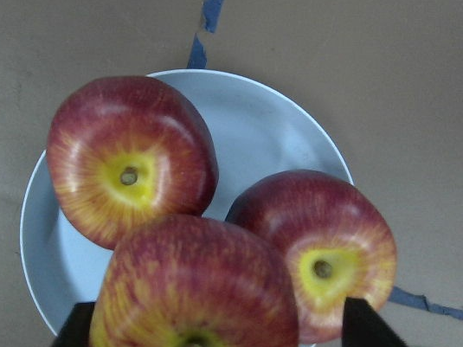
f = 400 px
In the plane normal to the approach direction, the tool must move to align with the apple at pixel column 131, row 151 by three centimetres to the left and six centimetres up.
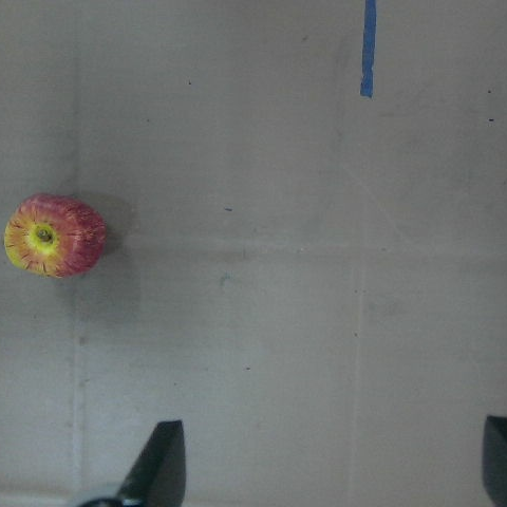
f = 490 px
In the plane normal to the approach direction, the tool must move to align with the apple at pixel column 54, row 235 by twenty centimetres to the left and five centimetres up.
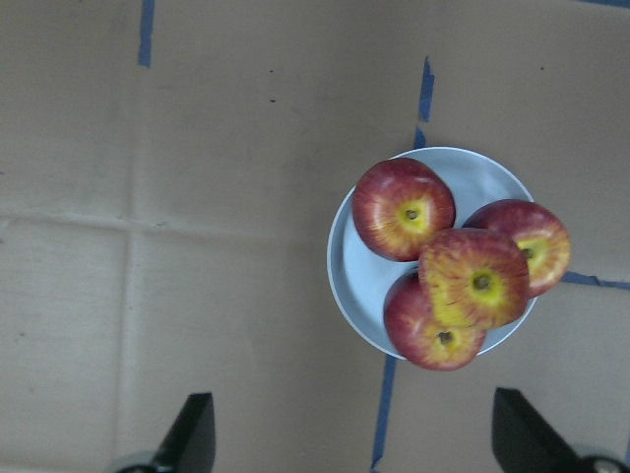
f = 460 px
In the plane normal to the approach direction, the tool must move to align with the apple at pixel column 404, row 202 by five centimetres to the right and seven centimetres up.
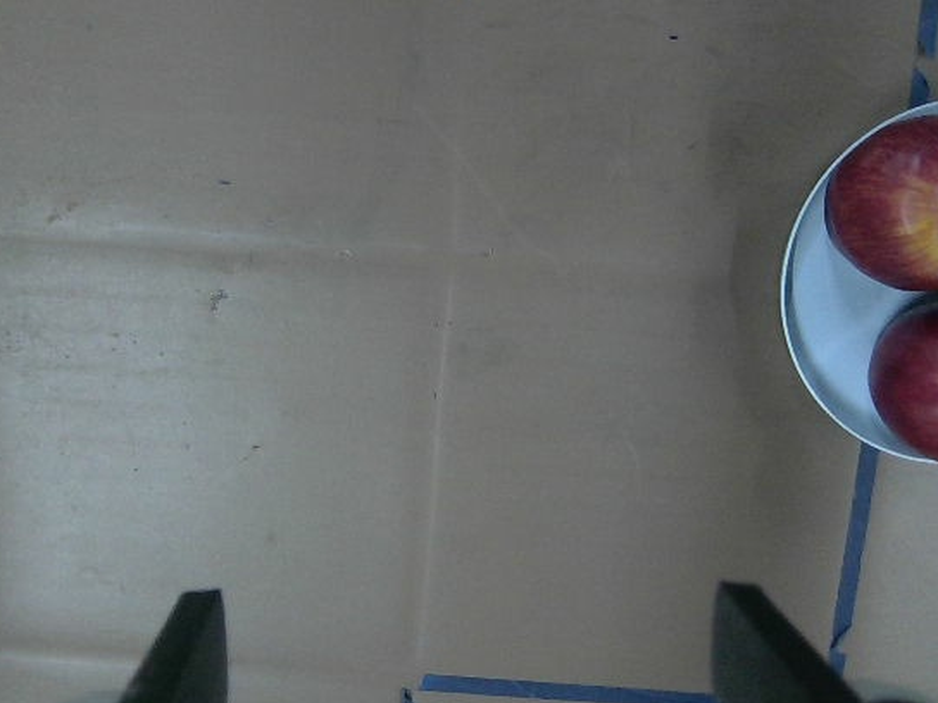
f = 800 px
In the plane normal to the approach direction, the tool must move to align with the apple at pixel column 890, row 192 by twenty centimetres to the right and nine centimetres up.
